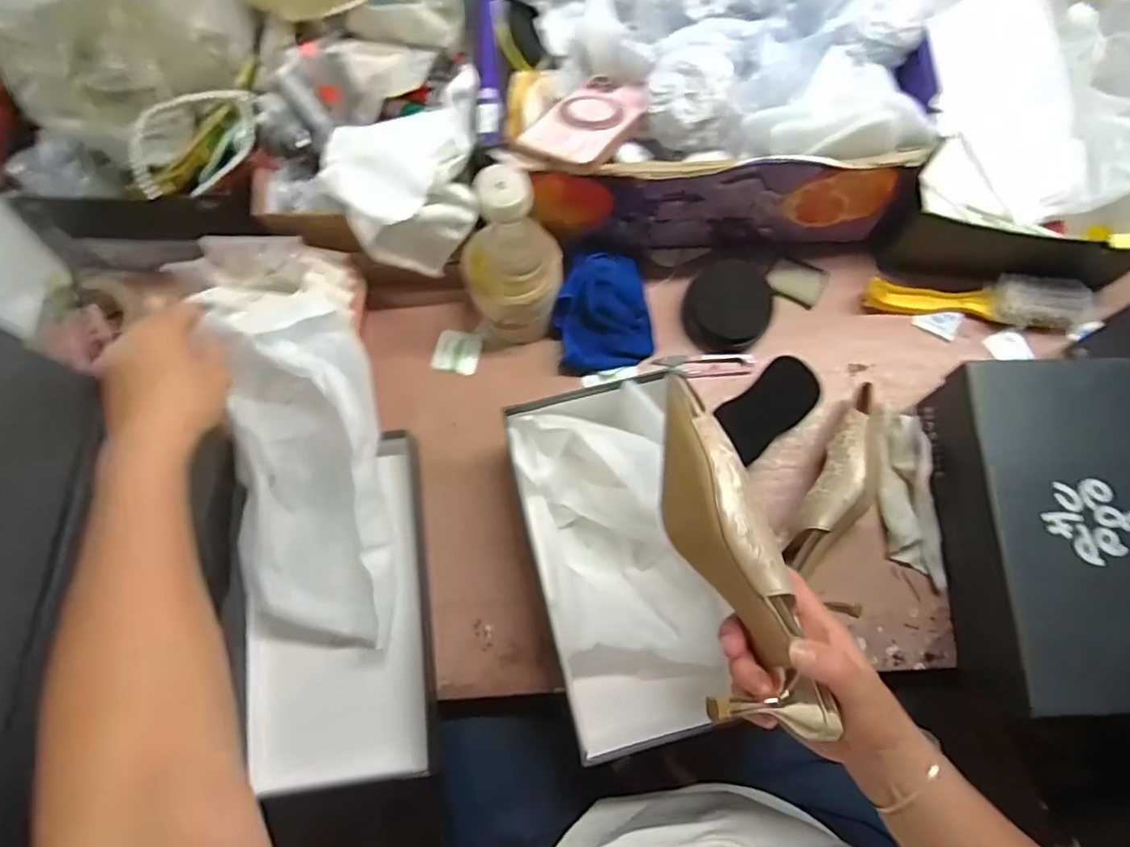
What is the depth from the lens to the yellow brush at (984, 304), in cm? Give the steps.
Edges: (863, 291), (1096, 308)
True size across the line of sight ≈ 24.5 cm
Apparent size = √((1096 − 863)² + (308 − 291)²) = 234 px
Focal length ≈ 590 px
Distance = focal length × true size / apparent size = 590 × 24.5 / 234 = 61.8 cm
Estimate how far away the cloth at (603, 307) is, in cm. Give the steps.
Edges: (603, 252), (603, 371)
True size across the line of sight ≈ 12.1 cm
Apparent size = 371 − 252 = 119 px
Distance = focal length × true size / apparent size = 590 × 12.1 / 119 = 60.0 cm
